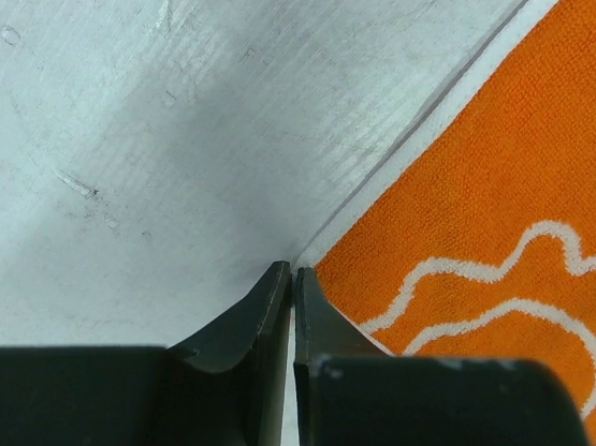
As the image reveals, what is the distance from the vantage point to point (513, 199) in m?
0.143

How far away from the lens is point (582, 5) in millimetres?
119

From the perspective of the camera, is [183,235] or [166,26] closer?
[166,26]

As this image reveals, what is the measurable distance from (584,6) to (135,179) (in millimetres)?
143

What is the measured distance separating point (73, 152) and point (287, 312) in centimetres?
8.2

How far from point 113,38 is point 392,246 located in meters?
0.108

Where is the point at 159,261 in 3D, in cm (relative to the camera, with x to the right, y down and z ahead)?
(-4.8, 1.3, 14.8)

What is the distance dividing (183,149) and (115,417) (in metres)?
0.110

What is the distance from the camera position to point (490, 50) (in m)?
0.124

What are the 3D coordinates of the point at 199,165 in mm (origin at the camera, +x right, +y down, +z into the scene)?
(-31, -18, 134)

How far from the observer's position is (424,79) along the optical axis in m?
0.127

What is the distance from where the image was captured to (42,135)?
127 mm

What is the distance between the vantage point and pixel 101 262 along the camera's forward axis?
147mm

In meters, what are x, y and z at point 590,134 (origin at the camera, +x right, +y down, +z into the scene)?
(0.096, -0.029, 0.135)

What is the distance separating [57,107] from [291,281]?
0.296 feet

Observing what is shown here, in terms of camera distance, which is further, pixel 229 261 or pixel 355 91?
pixel 229 261

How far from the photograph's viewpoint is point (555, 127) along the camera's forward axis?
0.134 m

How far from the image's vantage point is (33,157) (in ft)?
0.426

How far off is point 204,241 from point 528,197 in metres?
0.113

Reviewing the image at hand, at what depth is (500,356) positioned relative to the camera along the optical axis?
172 millimetres
